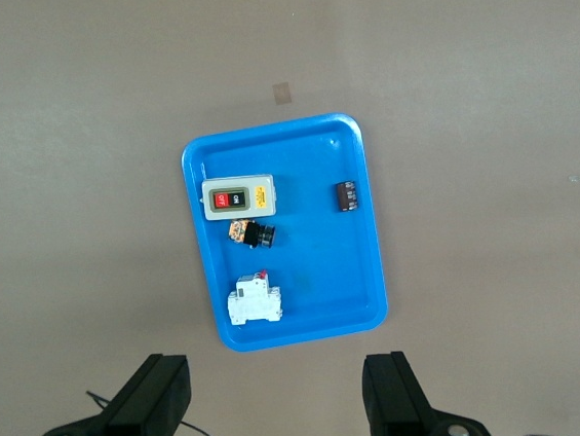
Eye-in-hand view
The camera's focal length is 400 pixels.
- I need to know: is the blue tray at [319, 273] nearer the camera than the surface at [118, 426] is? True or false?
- False.
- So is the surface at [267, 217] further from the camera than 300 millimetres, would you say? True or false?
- True.
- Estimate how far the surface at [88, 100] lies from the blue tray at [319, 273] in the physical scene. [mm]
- A straight line from the blue tray at [319, 273] to the surface at [88, 100] would be 436 millimetres long.
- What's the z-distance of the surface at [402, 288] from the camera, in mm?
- Seen from the camera, the surface at [402, 288] lies at a depth of 632 millimetres.
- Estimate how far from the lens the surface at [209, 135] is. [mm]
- The depth of the surface at [209, 135] is 587 millimetres.
